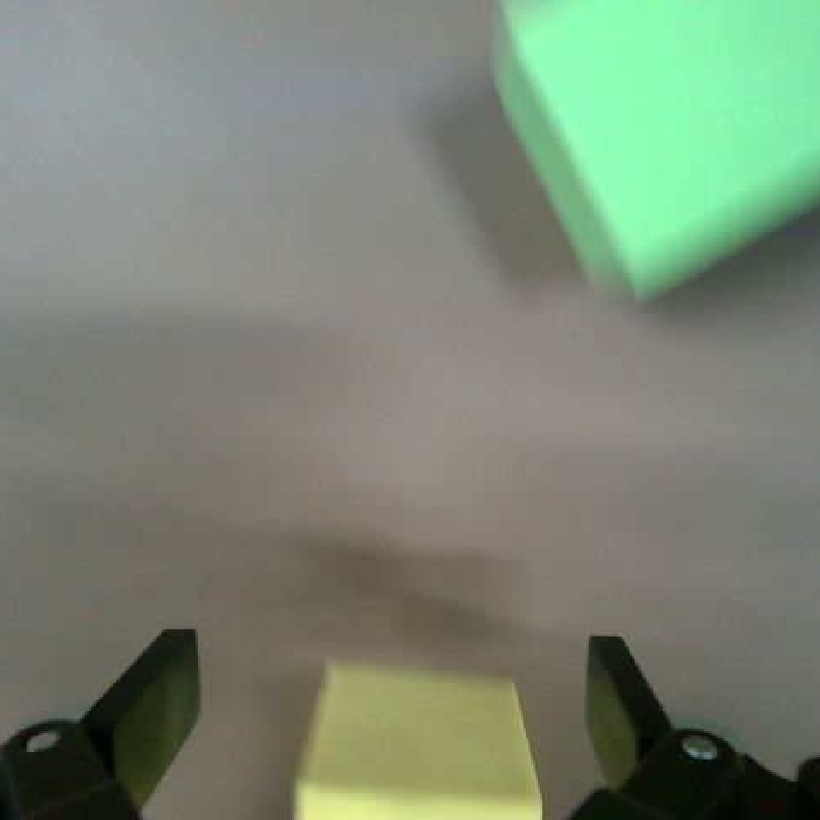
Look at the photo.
Starting at the green block at (687,128) and applying the offset to the yellow block at (417,745) twice, on which side of the yellow block at (417,745) do you land, right or left?
left
If this photo were rotated a quarter turn clockwise, would the yellow block at (417,745) end up below or above the green block at (687,128)?
above
